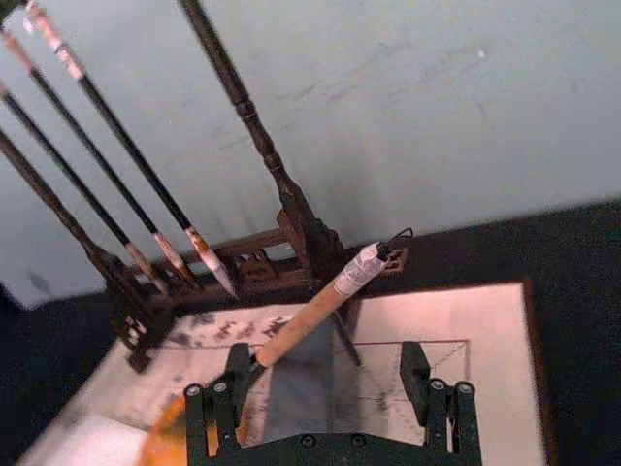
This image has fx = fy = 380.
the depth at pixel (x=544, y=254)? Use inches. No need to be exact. 12 in
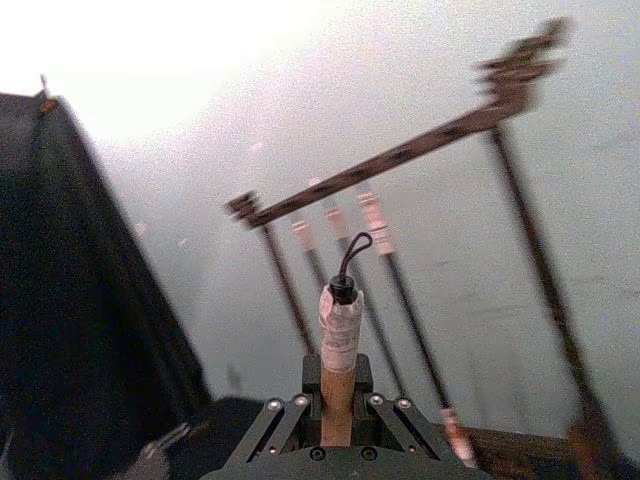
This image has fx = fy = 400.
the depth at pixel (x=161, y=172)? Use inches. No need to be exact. 31 in
